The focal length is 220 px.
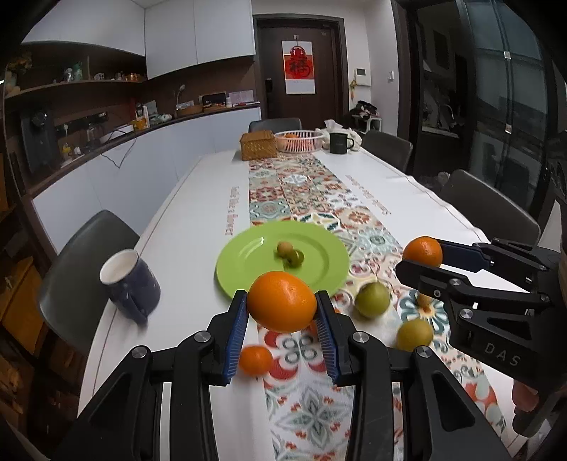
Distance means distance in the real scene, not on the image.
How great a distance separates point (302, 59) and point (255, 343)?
2.636 m

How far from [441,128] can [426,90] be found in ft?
1.888

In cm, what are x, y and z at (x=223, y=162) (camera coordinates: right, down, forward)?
(-27.6, -37.5, 96.4)

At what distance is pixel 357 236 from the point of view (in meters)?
0.426

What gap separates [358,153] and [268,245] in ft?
2.678

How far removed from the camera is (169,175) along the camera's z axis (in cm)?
170.4

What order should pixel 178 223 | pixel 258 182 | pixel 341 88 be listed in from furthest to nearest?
1. pixel 341 88
2. pixel 258 182
3. pixel 178 223

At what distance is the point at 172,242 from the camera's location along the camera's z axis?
46.1cm

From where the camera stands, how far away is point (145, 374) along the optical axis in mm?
52

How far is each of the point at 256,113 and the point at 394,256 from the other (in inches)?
73.29

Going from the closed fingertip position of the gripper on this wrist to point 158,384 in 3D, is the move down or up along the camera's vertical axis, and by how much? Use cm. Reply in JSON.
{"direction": "down", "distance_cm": 1.9}

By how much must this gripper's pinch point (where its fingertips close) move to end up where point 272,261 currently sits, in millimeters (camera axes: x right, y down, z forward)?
(-14, 0, 247)

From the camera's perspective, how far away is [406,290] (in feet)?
0.991

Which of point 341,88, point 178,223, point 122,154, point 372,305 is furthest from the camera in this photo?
point 341,88

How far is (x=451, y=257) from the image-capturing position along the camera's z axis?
0.422 feet

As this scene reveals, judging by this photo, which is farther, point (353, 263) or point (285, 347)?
point (353, 263)

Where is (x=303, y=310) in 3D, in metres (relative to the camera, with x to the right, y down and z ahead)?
(0.011, 0.034, 0.104)

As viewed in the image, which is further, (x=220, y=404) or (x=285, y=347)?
(x=285, y=347)

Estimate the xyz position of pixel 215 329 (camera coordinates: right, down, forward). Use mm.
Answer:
(-28, 38, 84)

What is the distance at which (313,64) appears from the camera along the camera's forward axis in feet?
5.965

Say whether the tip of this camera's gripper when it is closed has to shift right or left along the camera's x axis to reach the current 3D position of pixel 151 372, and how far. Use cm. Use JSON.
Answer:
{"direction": "left", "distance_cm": 4.6}

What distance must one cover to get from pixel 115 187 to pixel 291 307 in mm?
1297

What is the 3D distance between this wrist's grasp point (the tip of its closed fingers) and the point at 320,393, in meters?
0.159

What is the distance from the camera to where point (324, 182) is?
0.661 meters

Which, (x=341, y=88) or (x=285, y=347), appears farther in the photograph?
(x=341, y=88)

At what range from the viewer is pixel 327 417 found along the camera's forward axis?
0.571 feet

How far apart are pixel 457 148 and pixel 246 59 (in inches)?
97.99
